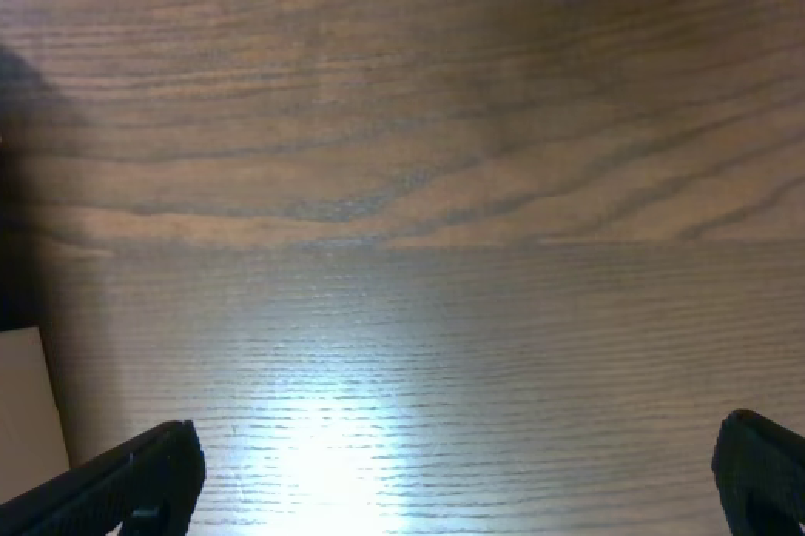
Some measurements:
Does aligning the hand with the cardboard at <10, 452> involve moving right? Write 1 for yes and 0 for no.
0
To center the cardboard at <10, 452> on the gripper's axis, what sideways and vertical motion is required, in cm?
20.2 cm left and 10.0 cm down
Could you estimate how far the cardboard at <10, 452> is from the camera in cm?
approximately 23.1 cm
